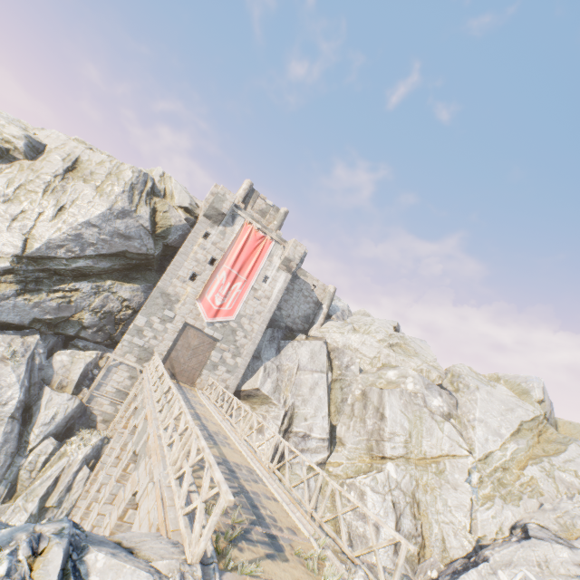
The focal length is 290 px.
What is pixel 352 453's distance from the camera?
21766mm

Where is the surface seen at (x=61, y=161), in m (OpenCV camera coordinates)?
(-16.37, -9.18, 20.75)

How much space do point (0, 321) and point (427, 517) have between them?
27.8m

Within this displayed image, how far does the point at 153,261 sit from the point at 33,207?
773cm

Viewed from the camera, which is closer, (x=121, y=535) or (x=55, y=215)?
(x=121, y=535)

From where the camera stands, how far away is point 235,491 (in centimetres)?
768

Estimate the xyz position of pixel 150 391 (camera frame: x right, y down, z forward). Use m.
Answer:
(-6.67, 4.85, 13.91)

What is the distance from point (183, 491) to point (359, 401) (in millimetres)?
21819

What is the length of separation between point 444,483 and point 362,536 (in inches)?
244

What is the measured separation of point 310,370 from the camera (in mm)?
25969

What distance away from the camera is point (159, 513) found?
5.65 metres

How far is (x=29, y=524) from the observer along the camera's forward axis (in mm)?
3410

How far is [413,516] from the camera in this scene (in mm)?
17781

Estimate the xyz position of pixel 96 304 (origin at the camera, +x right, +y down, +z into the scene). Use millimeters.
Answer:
(-13302, 1028, 19938)

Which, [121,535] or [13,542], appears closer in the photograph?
[13,542]

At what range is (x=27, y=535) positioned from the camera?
10.9 feet

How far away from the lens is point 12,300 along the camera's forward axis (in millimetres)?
16797

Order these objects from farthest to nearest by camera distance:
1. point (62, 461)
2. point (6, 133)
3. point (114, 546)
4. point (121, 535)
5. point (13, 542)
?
point (6, 133) → point (62, 461) → point (121, 535) → point (114, 546) → point (13, 542)

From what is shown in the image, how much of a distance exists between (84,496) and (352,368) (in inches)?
830

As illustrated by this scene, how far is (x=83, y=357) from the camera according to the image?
19531 millimetres

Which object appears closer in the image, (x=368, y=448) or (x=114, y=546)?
(x=114, y=546)

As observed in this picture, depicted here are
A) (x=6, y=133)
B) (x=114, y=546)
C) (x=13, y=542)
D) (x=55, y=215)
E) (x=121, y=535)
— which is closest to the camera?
(x=13, y=542)

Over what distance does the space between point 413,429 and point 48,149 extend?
114 feet
